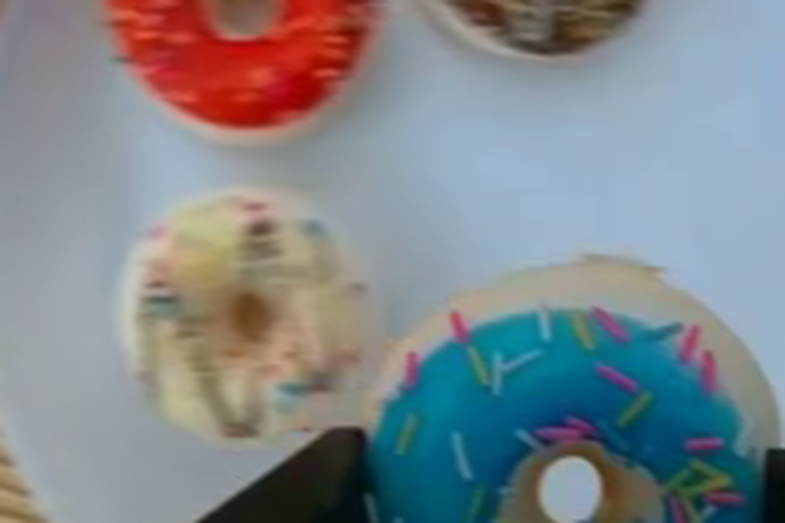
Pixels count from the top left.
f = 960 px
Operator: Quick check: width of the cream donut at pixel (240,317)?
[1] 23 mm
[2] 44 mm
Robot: 2
